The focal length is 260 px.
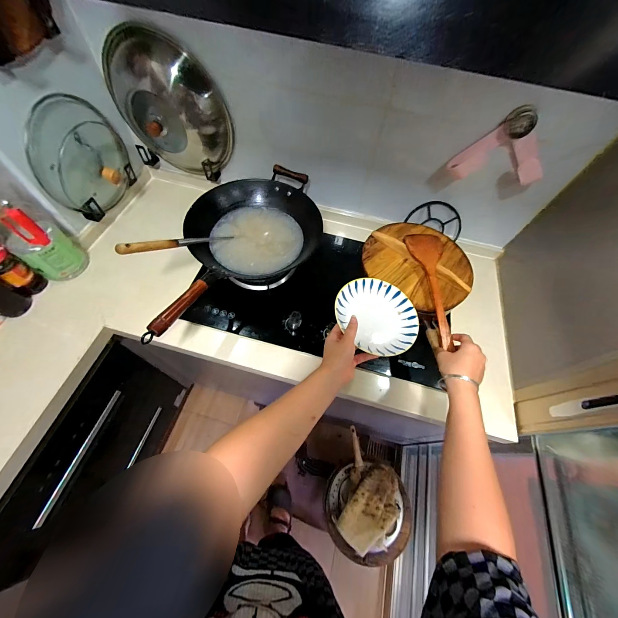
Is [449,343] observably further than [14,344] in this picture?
No

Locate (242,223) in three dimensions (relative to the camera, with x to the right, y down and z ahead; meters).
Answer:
(-0.197, -0.255, 0.787)

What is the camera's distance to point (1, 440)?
0.645 meters

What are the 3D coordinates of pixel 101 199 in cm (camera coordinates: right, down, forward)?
(-62.5, -32.8, 79.5)

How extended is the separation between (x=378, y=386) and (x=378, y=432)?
0.620m

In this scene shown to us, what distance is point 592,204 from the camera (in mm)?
612

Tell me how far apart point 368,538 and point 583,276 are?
38.26 inches

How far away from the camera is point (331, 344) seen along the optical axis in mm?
491

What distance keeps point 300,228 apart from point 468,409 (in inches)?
23.84

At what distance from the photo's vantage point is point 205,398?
1.385 m

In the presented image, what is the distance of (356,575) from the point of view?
1.070m

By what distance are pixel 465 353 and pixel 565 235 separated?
518 millimetres

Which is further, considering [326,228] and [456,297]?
[326,228]

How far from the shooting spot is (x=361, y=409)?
1.160 m

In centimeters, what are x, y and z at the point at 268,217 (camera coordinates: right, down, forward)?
(-12.2, -27.4, 79.2)

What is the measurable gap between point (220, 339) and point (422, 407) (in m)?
0.539

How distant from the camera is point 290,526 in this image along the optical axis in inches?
43.87

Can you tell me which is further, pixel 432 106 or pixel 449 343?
pixel 432 106

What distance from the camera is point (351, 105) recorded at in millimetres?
846

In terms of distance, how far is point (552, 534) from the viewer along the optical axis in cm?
50.7

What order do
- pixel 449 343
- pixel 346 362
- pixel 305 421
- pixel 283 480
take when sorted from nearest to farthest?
pixel 305 421, pixel 346 362, pixel 449 343, pixel 283 480

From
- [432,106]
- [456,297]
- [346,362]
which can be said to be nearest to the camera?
[346,362]

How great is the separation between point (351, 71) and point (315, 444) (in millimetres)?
1493
